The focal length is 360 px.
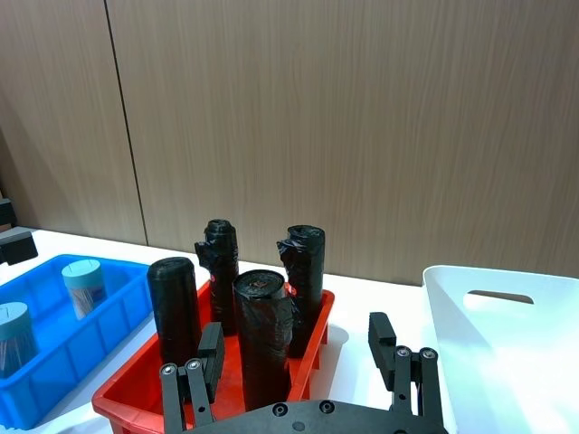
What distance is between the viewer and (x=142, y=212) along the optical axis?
0.74 metres

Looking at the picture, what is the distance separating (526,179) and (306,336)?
0.38 m

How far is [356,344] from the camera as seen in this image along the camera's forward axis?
48.0 centimetres

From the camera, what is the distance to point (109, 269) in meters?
0.55

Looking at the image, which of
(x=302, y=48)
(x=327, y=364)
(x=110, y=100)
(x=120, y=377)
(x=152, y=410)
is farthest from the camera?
(x=110, y=100)

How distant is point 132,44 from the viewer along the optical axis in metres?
0.61

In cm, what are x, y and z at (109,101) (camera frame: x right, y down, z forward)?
(-33.8, -21.9, 66.9)

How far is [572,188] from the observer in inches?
19.25

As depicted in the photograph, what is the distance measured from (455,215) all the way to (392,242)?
0.11 m

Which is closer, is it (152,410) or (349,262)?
(152,410)

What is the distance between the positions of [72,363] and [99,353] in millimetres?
40

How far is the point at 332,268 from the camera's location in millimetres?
651

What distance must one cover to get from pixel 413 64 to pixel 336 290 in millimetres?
369

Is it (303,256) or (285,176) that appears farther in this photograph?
(285,176)

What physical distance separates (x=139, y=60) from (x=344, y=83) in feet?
1.19

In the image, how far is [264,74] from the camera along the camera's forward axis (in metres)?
0.56

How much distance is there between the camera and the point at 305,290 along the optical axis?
1.396ft

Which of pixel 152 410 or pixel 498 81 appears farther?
pixel 498 81

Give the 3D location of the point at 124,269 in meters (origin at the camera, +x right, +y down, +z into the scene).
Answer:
(-0.251, 0.081, 0.544)

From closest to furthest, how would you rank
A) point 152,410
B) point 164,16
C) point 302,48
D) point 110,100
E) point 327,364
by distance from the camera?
point 152,410, point 327,364, point 302,48, point 164,16, point 110,100

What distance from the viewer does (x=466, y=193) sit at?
0.53 m

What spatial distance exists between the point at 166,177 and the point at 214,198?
10.7cm

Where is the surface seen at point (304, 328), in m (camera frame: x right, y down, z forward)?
(0.020, 0.137, 0.438)
